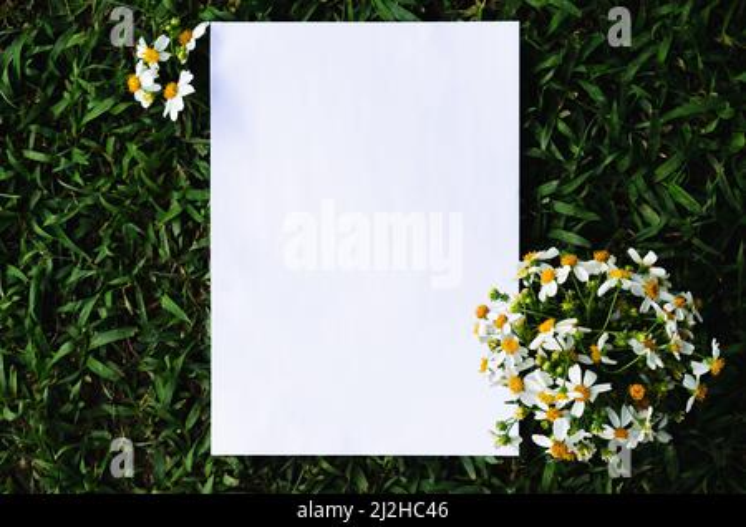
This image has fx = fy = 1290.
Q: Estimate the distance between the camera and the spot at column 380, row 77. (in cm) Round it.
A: 91
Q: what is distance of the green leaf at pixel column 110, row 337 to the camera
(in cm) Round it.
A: 90
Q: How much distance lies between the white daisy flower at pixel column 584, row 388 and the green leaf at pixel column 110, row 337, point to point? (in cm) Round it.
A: 33
